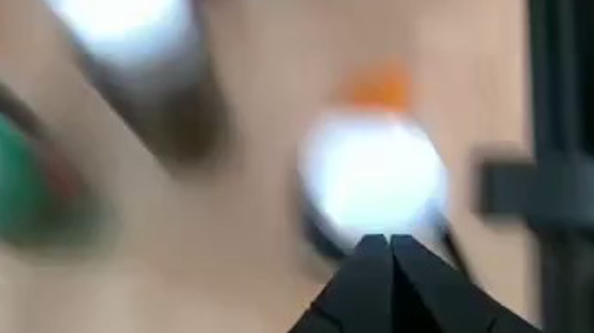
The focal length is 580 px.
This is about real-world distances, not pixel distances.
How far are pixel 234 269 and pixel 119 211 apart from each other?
4.8cm

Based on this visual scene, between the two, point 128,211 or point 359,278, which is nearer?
point 359,278

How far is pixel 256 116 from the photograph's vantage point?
230 millimetres

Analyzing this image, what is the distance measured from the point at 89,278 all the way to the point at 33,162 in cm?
4.7

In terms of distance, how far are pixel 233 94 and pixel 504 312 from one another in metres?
0.17

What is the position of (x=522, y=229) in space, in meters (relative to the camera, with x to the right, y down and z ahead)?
(0.086, 0.024, 0.218)

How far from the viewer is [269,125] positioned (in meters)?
0.23

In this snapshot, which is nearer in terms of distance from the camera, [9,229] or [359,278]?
[359,278]

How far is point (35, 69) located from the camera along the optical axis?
0.761 ft

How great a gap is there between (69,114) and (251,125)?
0.07 metres

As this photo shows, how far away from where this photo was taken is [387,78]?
236mm

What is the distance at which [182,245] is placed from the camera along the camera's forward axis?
0.709ft

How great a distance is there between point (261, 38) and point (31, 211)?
10.8 cm

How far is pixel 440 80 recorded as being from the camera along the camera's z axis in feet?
0.78

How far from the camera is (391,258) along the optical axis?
0.309 ft

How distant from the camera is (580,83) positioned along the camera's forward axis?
0.25m

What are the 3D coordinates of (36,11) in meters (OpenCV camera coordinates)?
(-0.104, -0.062, 0.238)

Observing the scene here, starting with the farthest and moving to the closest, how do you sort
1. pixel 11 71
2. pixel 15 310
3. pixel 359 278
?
pixel 11 71 > pixel 15 310 > pixel 359 278

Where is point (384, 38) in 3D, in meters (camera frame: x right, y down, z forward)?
(0.037, -0.053, 0.241)

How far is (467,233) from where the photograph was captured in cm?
21.8

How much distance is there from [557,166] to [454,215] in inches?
1.88

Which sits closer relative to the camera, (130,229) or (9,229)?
(9,229)

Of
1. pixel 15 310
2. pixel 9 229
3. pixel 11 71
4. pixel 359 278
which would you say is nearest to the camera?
pixel 359 278
